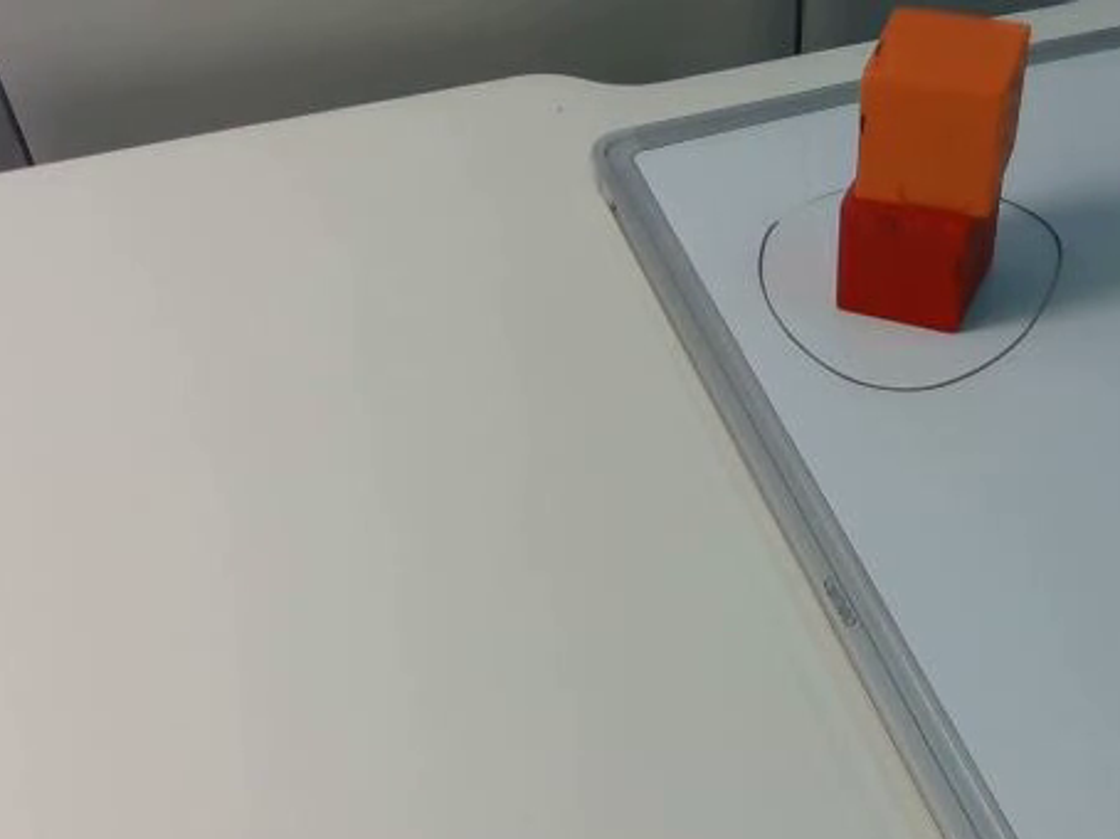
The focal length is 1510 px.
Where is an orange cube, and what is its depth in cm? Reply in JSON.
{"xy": [941, 80], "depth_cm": 52.5}
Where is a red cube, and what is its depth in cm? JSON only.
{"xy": [914, 260], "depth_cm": 57.4}
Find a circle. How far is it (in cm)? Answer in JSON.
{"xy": [869, 351], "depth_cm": 59.1}
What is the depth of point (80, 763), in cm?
47.9
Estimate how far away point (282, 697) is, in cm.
49.4
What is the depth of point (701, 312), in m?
0.613
